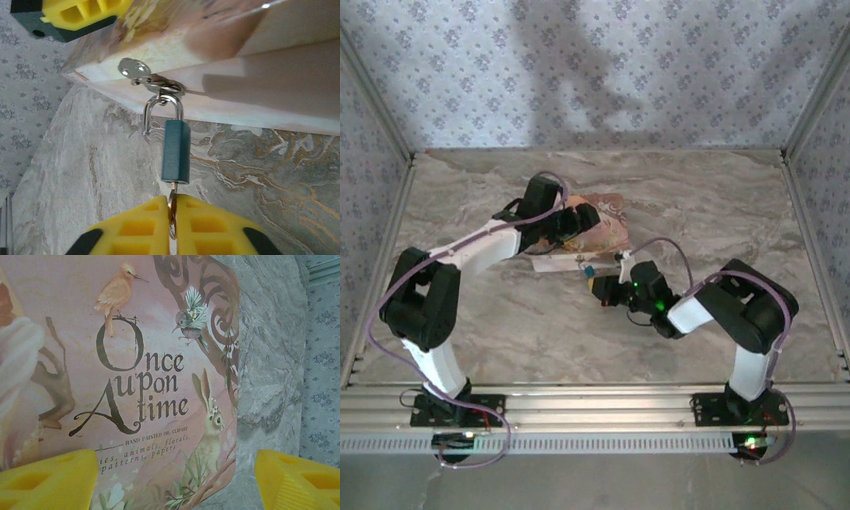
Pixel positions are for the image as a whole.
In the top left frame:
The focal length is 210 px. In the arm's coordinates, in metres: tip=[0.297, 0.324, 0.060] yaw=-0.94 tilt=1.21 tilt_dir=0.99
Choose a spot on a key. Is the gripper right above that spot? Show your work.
Key: pixel (173, 190)
Spot straight below the gripper: (223, 220)
Gap right in the picture: about 0.006 m, after correcting for the viewing angle (in raw pixels, the point is left of the landing spot)
Gap up in the picture: about 0.004 m
Picture right, in the arm's axes = (cos(yaw), sin(yaw)) = (cos(-0.94), sin(-0.94)) = (0.590, -0.808)
Picture up, in the arm's axes = (-sin(yaw), cos(yaw)) = (0.808, 0.590)
Move = gap right * picture right + gap up * picture up = 0.006 * (0.590, -0.808) + 0.004 * (0.808, 0.590) = (0.007, -0.002) m
Target = tip + move = (0.297, 0.324) + (0.007, -0.002) = (0.304, 0.322) m
Distance to move = sqrt(0.007^2 + (-0.002)^2) = 0.007 m
Lined up (within 0.02 m)? 0.007 < 0.02, so yes
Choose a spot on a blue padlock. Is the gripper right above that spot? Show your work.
Blue padlock: pixel (176, 152)
Spot straight below the gripper: (223, 220)
Gap right in the picture: about 0.017 m, after correcting for the viewing angle (in raw pixels, the point is left of the landing spot)
Gap up in the picture: about 0.015 m
Picture right, in the arm's axes = (cos(yaw), sin(yaw)) = (cos(-0.94), sin(-0.94)) = (0.590, -0.808)
Picture up, in the arm's axes = (-sin(yaw), cos(yaw)) = (0.808, 0.590)
Move = gap right * picture right + gap up * picture up = 0.017 * (0.590, -0.808) + 0.015 * (0.808, 0.590) = (0.022, -0.005) m
Target = tip + move = (0.297, 0.324) + (0.022, -0.005) = (0.319, 0.319) m
Distance to move = sqrt(0.022^2 + (-0.005)^2) = 0.023 m
Lined up (within 0.02 m)? 0.023 >= 0.02, so no
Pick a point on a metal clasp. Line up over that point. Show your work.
Metal clasp: pixel (159, 85)
Spot straight below the gripper: (223, 220)
Gap right in the picture: about 0.014 m, after correcting for the viewing angle (in raw pixels, the point is left of the landing spot)
Gap up in the picture: about 0.051 m
Picture right, in the arm's axes = (cos(yaw), sin(yaw)) = (cos(-0.94), sin(-0.94)) = (0.590, -0.808)
Picture up, in the arm's axes = (-sin(yaw), cos(yaw)) = (0.808, 0.590)
Move = gap right * picture right + gap up * picture up = 0.014 * (0.590, -0.808) + 0.051 * (0.808, 0.590) = (0.049, 0.019) m
Target = tip + move = (0.297, 0.324) + (0.049, 0.019) = (0.346, 0.343) m
Distance to move = sqrt(0.049^2 + 0.019^2) = 0.053 m
Lined up already (within 0.02 m)? 0.053 >= 0.02, so no
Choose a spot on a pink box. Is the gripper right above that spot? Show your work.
Pink box: pixel (277, 90)
Spot straight below the gripper: (223, 220)
Gap right in the picture: about 0.058 m
Gap up in the picture: about 0.030 m
Picture right, in the arm's axes = (cos(yaw), sin(yaw)) = (cos(-0.94), sin(-0.94)) = (0.590, -0.808)
Picture up, in the arm's axes = (-sin(yaw), cos(yaw)) = (0.808, 0.590)
Move = gap right * picture right + gap up * picture up = 0.058 * (0.590, -0.808) + 0.030 * (0.808, 0.590) = (0.058, -0.029) m
Target = tip + move = (0.297, 0.324) + (0.058, -0.029) = (0.355, 0.295) m
Distance to move = sqrt(0.058^2 + (-0.029)^2) = 0.065 m
Lined up (within 0.02 m)? 0.065 >= 0.02, so no
